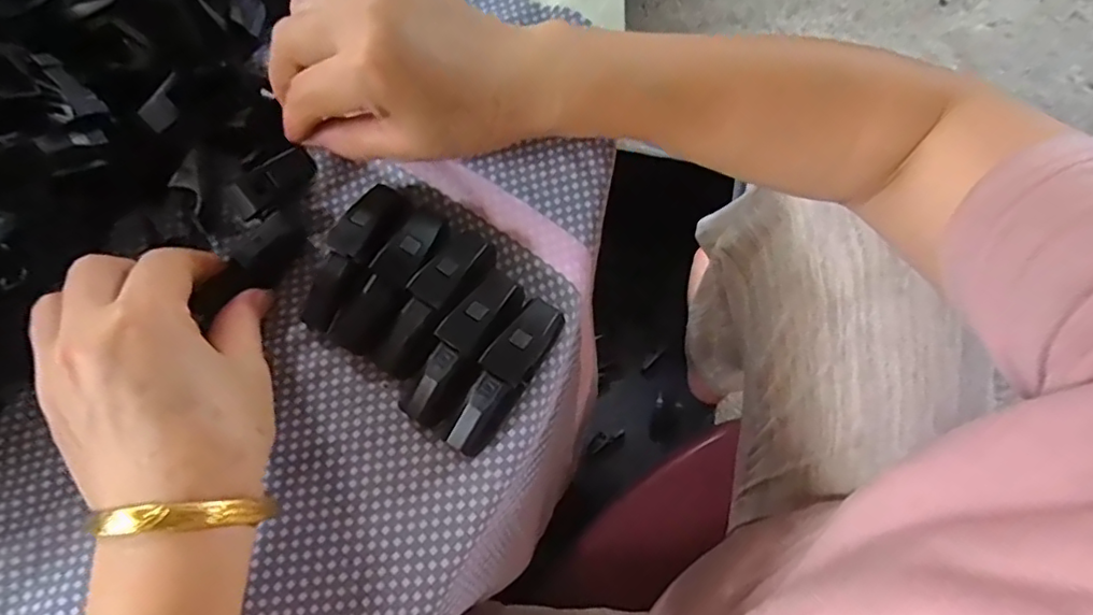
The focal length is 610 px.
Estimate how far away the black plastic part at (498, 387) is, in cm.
25.9
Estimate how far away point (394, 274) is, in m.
0.26
